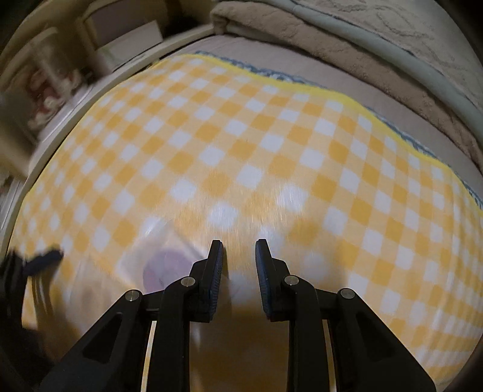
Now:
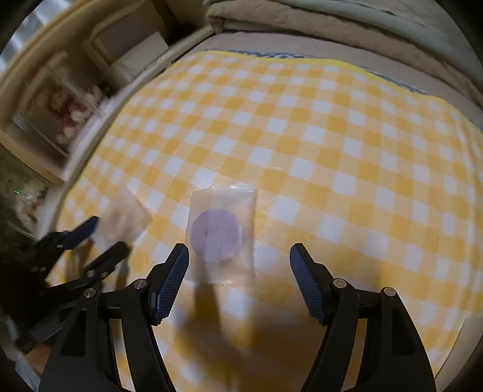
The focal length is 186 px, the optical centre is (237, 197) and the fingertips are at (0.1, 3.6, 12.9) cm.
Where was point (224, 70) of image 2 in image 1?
[208, 83]
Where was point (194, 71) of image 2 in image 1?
[173, 78]
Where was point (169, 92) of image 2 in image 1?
[139, 99]
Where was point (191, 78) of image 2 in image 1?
[168, 86]
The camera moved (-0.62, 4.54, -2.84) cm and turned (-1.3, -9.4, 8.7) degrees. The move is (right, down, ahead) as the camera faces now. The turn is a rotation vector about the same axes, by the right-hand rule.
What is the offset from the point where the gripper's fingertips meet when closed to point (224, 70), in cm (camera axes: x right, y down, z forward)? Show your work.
In image 1: (208, 83)
Lens distortion: too large to triangulate
Depth ~ 22.5 cm
Right of the camera ~ -1.8 cm
Down from the camera ~ -18.7 cm
From the fingertips = (right, down, depth) - fingertips = (-1.8, -18.7, 22.5) - (0.1, 3.6, 12.9) = (-1.9, -22.3, 9.6) cm
Would closing now pinch that exact spot? no
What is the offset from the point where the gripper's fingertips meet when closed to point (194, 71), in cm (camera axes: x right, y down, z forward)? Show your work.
In image 1: (173, 78)
Lens distortion: too large to triangulate
Depth ~ 23.9 cm
Right of the camera ~ -6.8 cm
Down from the camera ~ -19.9 cm
From the fingertips = (right, down, depth) - fingertips = (-6.8, -19.9, 23.9) - (0.1, 3.6, 12.9) = (-6.9, -23.5, 11.0) cm
Would closing now pinch that exact spot? no
